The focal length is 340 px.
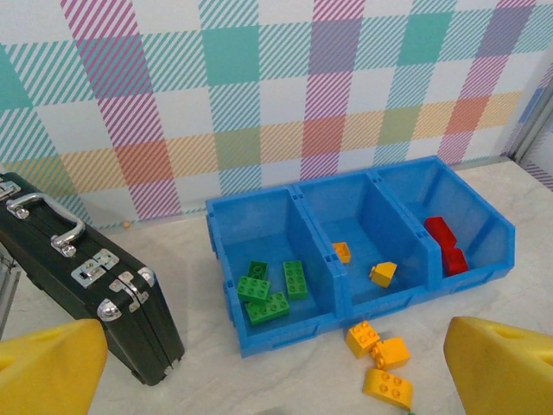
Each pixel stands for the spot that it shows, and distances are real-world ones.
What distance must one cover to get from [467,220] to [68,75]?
27.33 inches

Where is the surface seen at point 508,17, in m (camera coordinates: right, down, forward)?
(0.441, -0.356, 0.627)

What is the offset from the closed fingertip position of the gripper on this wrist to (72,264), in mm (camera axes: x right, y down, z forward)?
(-205, 21, 251)

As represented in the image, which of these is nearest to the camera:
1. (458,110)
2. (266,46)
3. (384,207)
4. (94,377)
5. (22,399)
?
(22,399)

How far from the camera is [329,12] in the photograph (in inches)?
20.97

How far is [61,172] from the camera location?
1.930ft

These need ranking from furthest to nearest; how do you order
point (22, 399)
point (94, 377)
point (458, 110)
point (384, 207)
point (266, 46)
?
1. point (458, 110)
2. point (384, 207)
3. point (266, 46)
4. point (94, 377)
5. point (22, 399)

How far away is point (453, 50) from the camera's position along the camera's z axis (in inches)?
25.22

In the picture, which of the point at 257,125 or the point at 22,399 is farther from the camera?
the point at 257,125

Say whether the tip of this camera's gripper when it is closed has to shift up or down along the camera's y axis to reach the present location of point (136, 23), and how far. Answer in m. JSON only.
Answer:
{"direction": "up", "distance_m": 0.294}

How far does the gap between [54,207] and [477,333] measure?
434 millimetres

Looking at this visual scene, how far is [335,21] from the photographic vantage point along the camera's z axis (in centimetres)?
54.4

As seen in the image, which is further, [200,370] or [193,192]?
[193,192]

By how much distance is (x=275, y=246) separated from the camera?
24.98 inches

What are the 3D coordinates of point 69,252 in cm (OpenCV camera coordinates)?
(-21.1, 4.6, 35.1)

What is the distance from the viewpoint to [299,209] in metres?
0.555

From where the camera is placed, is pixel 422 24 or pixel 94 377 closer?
pixel 94 377

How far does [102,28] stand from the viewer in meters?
0.464

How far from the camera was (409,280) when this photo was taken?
0.550 metres

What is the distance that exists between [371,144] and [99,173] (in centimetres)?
55.3

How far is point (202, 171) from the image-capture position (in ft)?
2.193

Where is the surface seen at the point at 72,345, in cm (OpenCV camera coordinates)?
(-4.7, 3.2, 7.9)

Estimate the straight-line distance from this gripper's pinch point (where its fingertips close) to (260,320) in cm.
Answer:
44.3

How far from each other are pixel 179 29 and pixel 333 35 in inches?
9.78

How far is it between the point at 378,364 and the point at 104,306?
364 mm

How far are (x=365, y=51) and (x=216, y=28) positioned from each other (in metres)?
0.265

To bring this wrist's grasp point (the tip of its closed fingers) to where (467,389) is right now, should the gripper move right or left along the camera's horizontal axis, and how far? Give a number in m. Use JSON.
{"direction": "right", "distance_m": 0.048}
